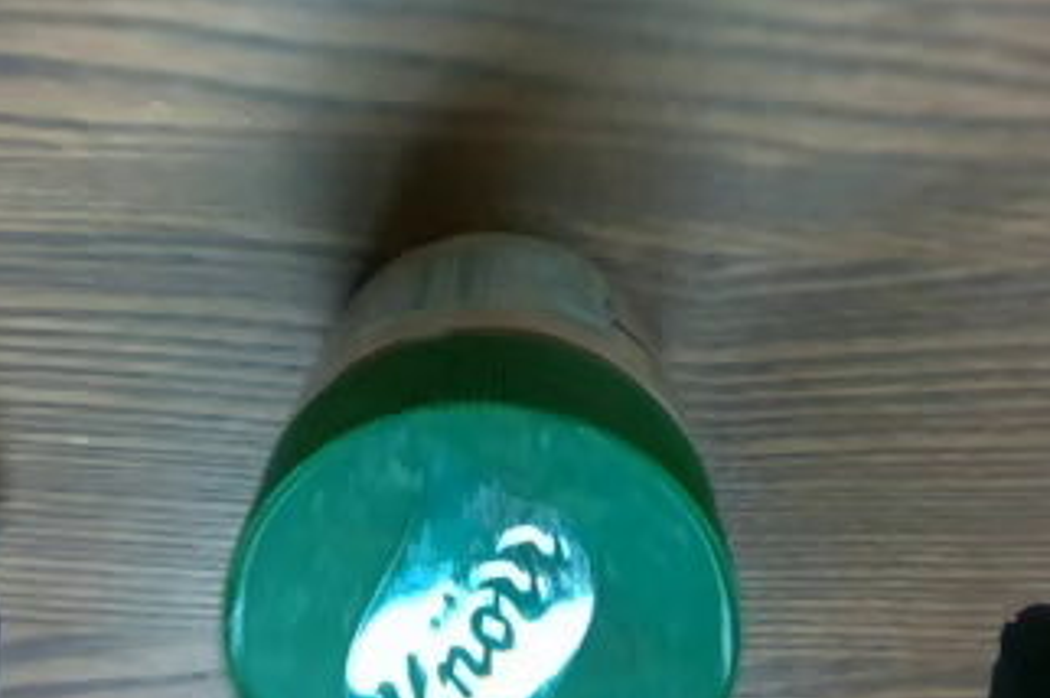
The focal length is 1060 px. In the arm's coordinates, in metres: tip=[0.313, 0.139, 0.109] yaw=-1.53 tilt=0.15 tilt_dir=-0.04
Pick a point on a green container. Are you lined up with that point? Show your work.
Green container: at (487, 582)
Spot straight below the gripper: (493, 504)
Gap right in the picture ≈ -0.001 m
Gap up in the picture ≈ -0.010 m
Picture right, in the arm's axes = (cos(yaw), sin(yaw)) = (cos(-1.53), sin(-1.53)) = (0.041, -0.999)
Picture up, in the arm's axes = (-sin(yaw), cos(yaw)) = (0.999, 0.041)
Move = gap right × picture right + gap up × picture up = -0.001 × (0.041, -0.999) + (-0.010) × (0.999, 0.041) = (-0.010, 0.001) m
New position = tip + move = (0.313, 0.139) + (-0.010, 0.001) = (0.303, 0.140) m
Distance to move = √((-0.010)² + 0.001²) = 0.010 m
Lined up (within 0.02 m)? 0.010 < 0.02, so yes
